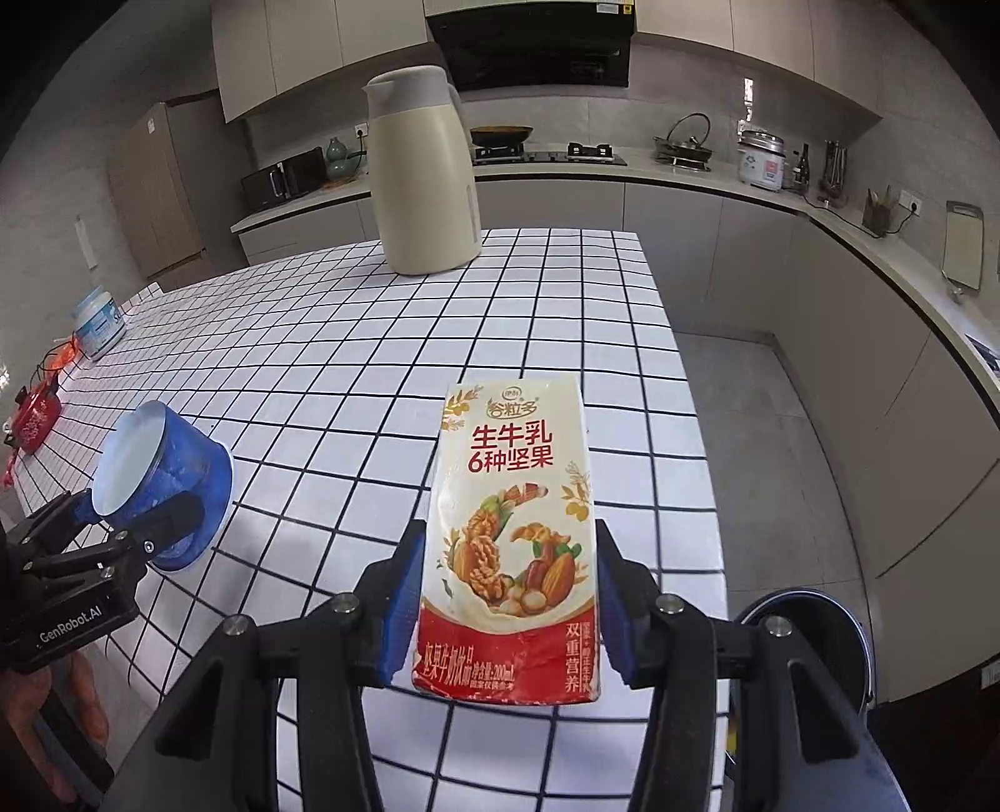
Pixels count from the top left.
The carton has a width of 0.05 m.
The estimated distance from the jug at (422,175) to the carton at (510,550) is 0.40 m.
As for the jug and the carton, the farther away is the jug.
